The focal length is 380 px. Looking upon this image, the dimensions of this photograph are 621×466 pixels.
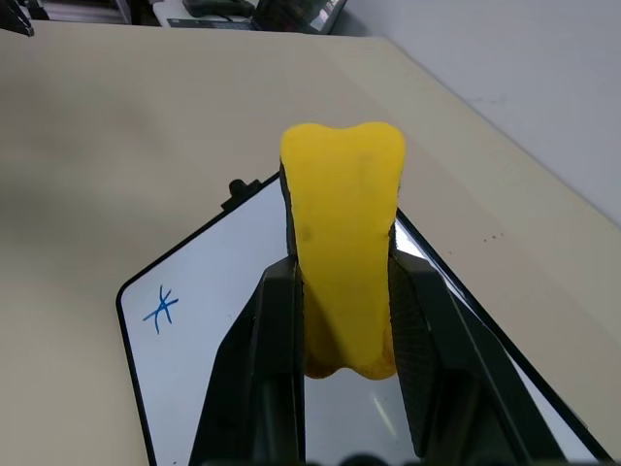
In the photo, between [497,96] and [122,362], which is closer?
[122,362]

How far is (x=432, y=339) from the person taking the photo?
0.065m

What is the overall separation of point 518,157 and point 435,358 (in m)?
0.612

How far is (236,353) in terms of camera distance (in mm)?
68

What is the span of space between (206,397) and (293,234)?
0.146 feet

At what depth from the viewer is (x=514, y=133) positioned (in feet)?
1.993

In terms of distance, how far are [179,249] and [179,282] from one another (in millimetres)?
24

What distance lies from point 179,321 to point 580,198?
0.567 m

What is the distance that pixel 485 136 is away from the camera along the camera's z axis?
59.7cm

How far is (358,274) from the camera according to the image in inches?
3.60

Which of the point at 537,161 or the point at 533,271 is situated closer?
the point at 533,271

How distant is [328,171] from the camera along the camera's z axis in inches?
3.73

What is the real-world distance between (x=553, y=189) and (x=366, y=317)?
0.559 meters

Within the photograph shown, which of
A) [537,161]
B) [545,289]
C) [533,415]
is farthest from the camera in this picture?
[537,161]

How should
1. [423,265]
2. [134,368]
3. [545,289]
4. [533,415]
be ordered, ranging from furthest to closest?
1. [545,289]
2. [134,368]
3. [423,265]
4. [533,415]

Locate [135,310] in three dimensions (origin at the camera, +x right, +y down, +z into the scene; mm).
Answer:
(-111, 51, 248)

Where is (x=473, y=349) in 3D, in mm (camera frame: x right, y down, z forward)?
(28, 20, 64)

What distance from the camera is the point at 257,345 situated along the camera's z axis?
6.6 cm

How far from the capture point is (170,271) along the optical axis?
25.1cm

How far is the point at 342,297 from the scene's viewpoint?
9.2 cm

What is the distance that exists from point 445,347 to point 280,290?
3.2 centimetres

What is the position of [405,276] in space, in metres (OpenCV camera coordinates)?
(0.021, 0.009, 0.080)

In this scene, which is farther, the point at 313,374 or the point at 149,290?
the point at 149,290
